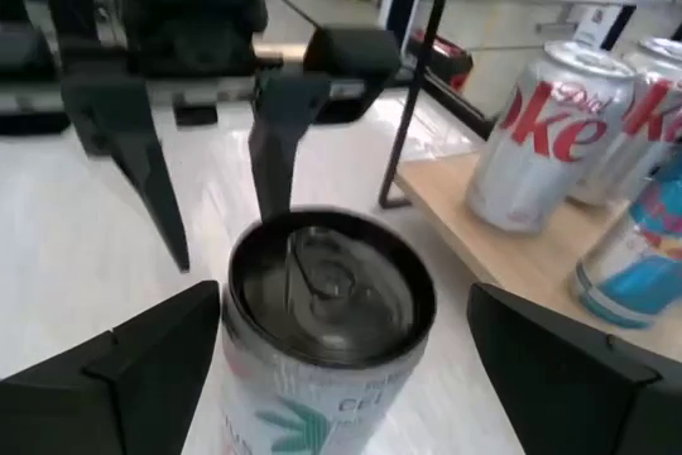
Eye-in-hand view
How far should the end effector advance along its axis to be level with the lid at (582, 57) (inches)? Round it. 7 in more.
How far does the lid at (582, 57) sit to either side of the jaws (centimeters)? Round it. Should be 16 cm to the right.
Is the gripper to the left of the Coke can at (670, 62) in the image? yep
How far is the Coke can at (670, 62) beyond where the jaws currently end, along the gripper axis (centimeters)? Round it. I'd say 21 cm.
